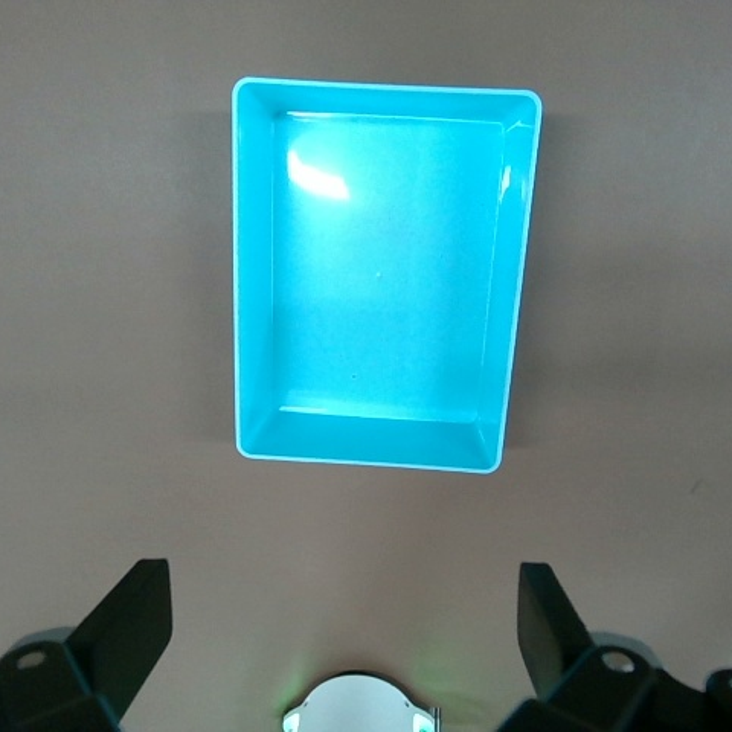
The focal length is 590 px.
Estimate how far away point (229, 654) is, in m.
0.727
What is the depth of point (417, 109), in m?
0.519
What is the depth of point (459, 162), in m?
0.563
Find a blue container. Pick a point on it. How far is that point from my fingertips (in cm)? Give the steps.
Where the fingertips would meet: at (344, 596), depth ≈ 16.4 cm
Blue container: at (385, 197), depth ≈ 57.5 cm
Ahead = object depth − fingertip depth = 57.5 − 16.4 = 41.1 cm
Right of the fingertips ≈ 1.4 cm
Down from the fingertips ≈ -23.3 cm
Total distance = √(ahead² + right² + down²) = √(41.1² + 1.4² + (-23.3)²) = 47.3 cm
